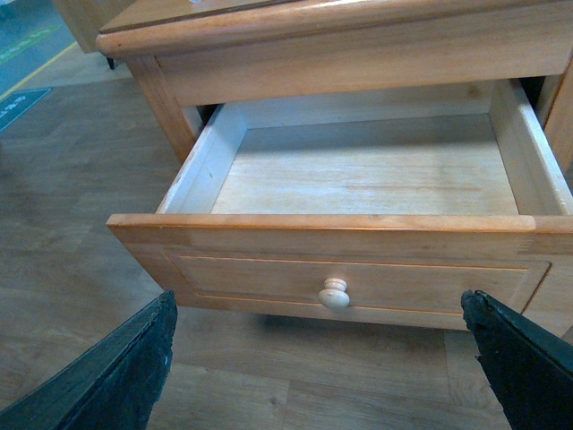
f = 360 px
Side of the drawer at x=421, y=196 the gripper is on (as seen in the image): left
The answer for where the round knob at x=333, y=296 is vertically in the image relative to the drawer at x=421, y=196 is down.
From the round knob, the jaws are off to the left as seen in the photo.
